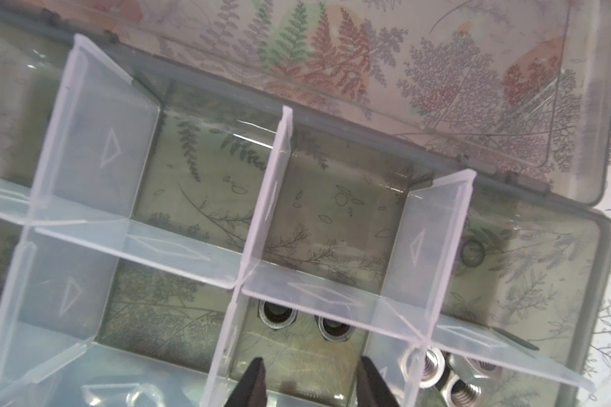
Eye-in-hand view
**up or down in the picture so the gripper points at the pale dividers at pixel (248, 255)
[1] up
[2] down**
1

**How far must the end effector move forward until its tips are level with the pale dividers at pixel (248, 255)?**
18 millimeters

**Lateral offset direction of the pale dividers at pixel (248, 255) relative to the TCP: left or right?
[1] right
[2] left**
2

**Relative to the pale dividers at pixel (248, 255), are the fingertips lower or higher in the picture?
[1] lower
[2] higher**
1

